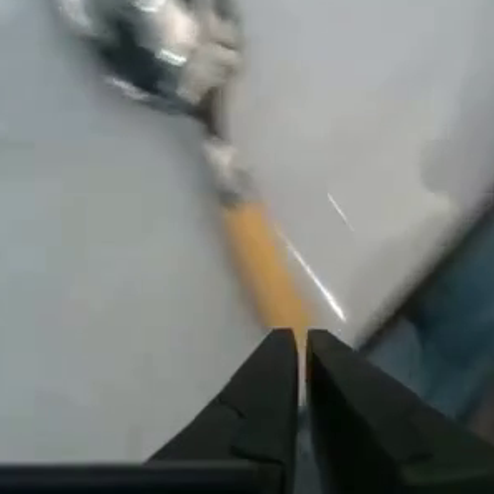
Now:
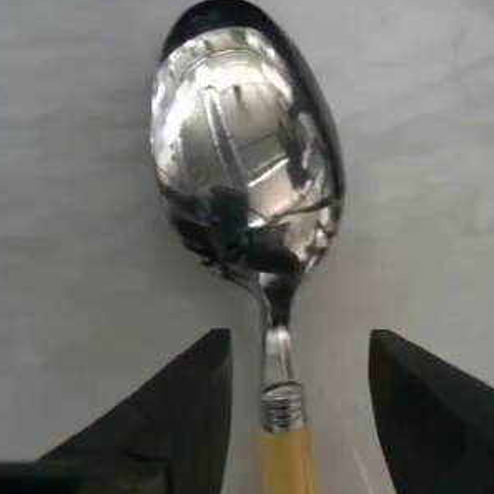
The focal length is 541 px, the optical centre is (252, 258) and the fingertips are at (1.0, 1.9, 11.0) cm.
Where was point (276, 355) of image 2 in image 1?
[221, 165]
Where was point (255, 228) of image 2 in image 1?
[179, 67]
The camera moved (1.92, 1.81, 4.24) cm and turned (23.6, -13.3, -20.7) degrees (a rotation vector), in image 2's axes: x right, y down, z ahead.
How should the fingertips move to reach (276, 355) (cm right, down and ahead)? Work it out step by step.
Match in image 1: (221, 165)
Lens distortion: small
Corrected for the turn = (221, 165) rotated by (-23.6, 13.3, 20.7) degrees = (342, 406)
Disparity in x = 342 - 276 = 66 px
Pixels from centre = 342 - 252 = 90 px
Depth = (focal length * move right - pixels from centre * move ahead) / disparity = (541 * 1.92 - 90 * 4.24) / 66 = (1038.72 - 381.6) / 66 = 657.12 / 66 = 10.0 cm
Right of the camera = (x - centre x) * depth / focal length = (276 - 252) * 10.0 / 541 = 0.4 cm
Down from the camera = (y - centre y) * depth / focal length = (355 - 258) * 10.0 / 541 = 1.8 cm
From the fingertips = (right, down, depth) - fingertips = (0.4, 1.8, 10.0) - (1.0, 1.9, 11.0) = (-0.6, -0.1, -1.0) cm
Would closing now pinch that exact spot? yes
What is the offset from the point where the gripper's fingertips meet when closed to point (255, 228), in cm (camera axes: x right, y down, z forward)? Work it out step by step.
Match in image 1: (179, 67)
Lens distortion: small
Corrected for the turn = (179, 67) rotated by (-23.6, 13.3, 20.7) degrees = (334, 303)
Disparity in x = 334 - 255 = 79 px
Pixels from centre = 334 - 252 = 82 px
Depth = (focal length * move right - pixels from centre * move ahead) / disparity = (541 * 1.92 - 82 * 4.24) / 79 = (1038.72 - 347.68) / 79 = 691.04 / 79 = 8.7 cm
Right of the camera = (x - centre x) * depth / focal length = (255 - 252) * 8.7 / 541 = 0.0 cm
Down from the camera = (y - centre y) * depth / focal length = (228 - 258) * 8.7 / 541 = -0.5 cm
From the fingertips = (right, down, depth) - fingertips = (0.0, -0.5, 8.7) - (1.0, 1.9, 11.0) = (-1.0, -2.4, -2.3) cm
Would closing now pinch that exact spot? no
